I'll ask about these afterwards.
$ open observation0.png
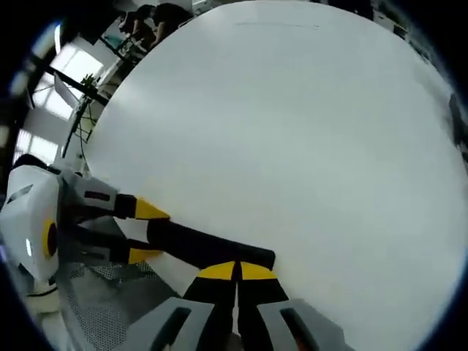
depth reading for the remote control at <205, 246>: 0.138 m.
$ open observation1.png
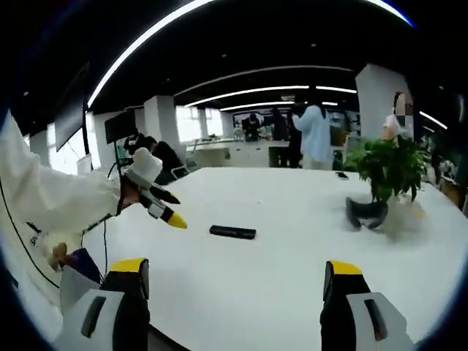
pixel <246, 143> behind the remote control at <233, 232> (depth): 2.404 m.
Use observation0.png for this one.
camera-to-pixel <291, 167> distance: 0.139 m.
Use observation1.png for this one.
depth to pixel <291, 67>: 2.396 m.
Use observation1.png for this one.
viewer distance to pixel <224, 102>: 4.165 m.
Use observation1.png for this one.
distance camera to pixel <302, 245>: 0.382 m.
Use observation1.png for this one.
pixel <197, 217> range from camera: 0.583 m.
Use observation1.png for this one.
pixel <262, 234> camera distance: 0.450 m.
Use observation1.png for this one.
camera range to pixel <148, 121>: 3.126 m.
